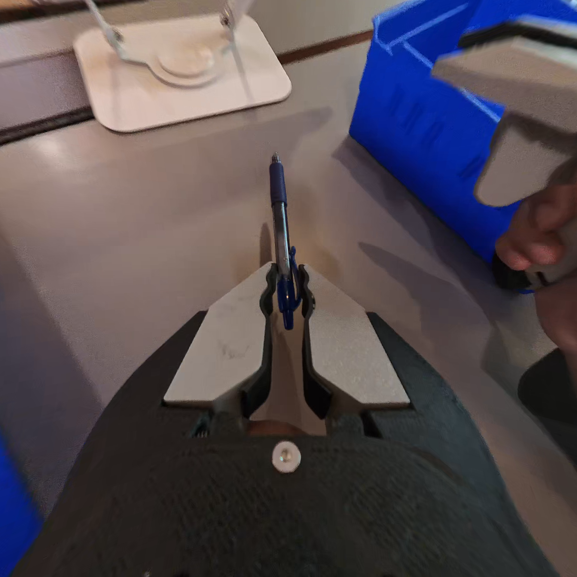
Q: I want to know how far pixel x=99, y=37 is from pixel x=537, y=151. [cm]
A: about 45.7 centimeters
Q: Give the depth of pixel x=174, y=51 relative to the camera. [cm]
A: about 29.0 centimeters
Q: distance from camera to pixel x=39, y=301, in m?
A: about 0.201 meters
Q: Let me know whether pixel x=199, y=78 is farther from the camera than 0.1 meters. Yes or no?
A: yes
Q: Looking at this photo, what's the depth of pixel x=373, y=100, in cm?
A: about 24.2 centimeters
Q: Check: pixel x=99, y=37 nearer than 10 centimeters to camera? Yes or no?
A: no
